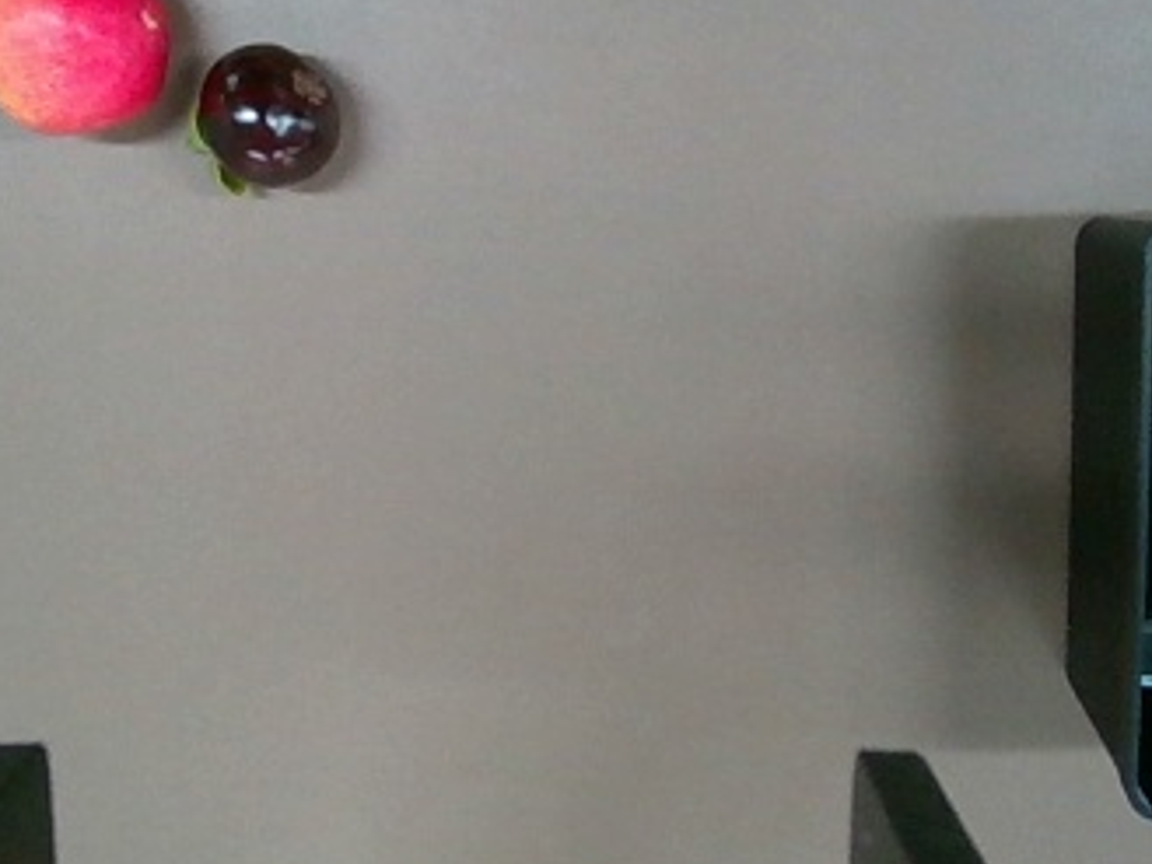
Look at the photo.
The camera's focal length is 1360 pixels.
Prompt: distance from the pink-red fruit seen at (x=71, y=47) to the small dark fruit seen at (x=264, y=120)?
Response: ~0.082 meters

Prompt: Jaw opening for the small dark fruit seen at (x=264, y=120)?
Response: ~0.059 meters

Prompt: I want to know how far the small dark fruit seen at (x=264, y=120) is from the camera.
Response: ~0.556 meters

